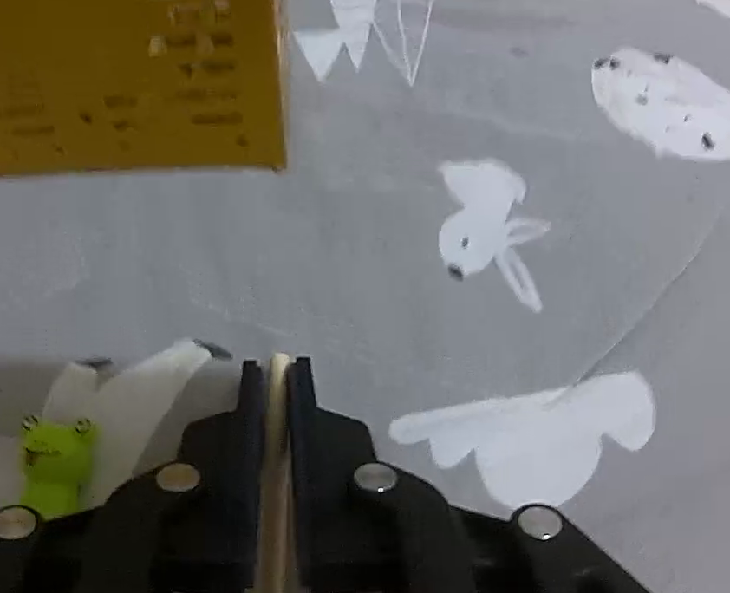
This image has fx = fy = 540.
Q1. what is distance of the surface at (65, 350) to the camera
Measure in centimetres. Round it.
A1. I'd say 14 centimetres.

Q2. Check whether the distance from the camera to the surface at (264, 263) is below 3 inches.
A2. No

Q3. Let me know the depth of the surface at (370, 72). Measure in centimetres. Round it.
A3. Around 23 centimetres.

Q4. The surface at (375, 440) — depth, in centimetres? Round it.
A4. Maybe 14 centimetres.

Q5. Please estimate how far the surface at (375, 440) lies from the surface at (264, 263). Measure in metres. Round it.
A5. Estimated: 0.07 metres.

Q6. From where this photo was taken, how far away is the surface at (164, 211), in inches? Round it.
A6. Roughly 7 inches.

